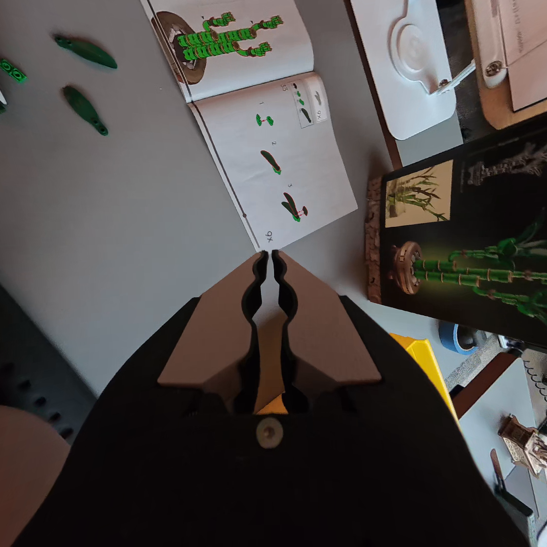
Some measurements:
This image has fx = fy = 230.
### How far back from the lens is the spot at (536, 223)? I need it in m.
~0.191 meters.

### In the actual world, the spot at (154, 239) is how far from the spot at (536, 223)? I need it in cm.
~35.8 centimeters.

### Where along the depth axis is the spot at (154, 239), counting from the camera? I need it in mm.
~256 millimeters.

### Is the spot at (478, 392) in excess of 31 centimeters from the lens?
Yes.

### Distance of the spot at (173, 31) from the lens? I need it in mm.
~242 millimeters.

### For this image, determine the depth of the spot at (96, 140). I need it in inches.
~9.0 inches.

